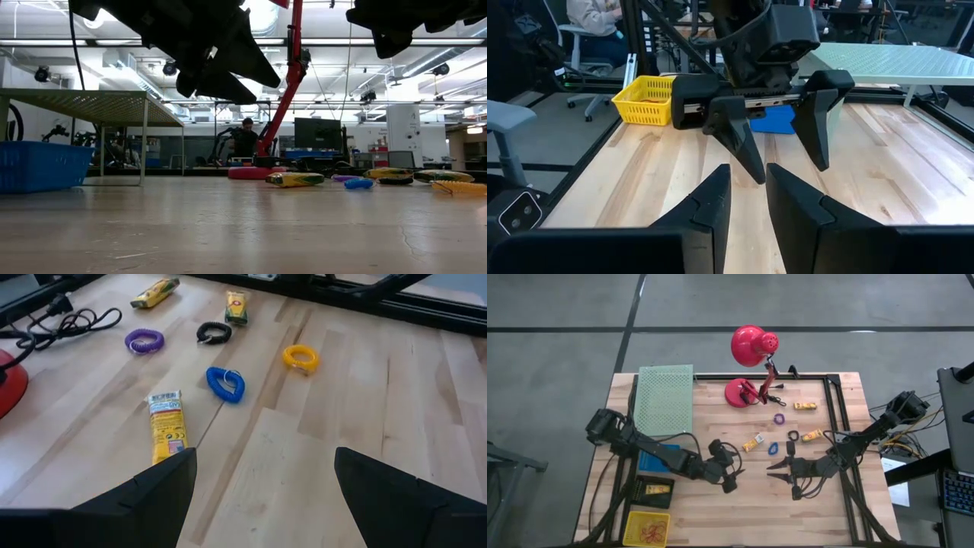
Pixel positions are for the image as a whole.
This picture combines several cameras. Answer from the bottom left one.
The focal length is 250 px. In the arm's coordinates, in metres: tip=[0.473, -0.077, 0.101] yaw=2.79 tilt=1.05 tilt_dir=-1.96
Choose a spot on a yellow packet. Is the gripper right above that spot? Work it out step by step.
Yellow packet: at (164, 424)
Spot straight below the gripper: (250, 528)
Offset right in the image ≈ -0.082 m
Offset up in the image ≈ 0.087 m
Image right, in the arm's axes = (cos(yaw), sin(yaw)) = (cos(2.79), sin(2.79)) = (-0.939, 0.344)
Image up, in the arm's axes = (-sin(yaw), cos(yaw)) = (-0.344, -0.939)
Move = offset right · image right + offset up · image up = -0.082 · (-0.939, 0.344) + 0.087 · (-0.344, -0.939) = (0.047, -0.110) m
New position = tip + move = (0.473, -0.077) + (0.047, -0.110) = (0.520, -0.187) m
Length of the move = √(0.047² + (-0.110)²) = 0.120 m
Lined up (within 0.02 m)? 0.120 ≥ 0.02, so no
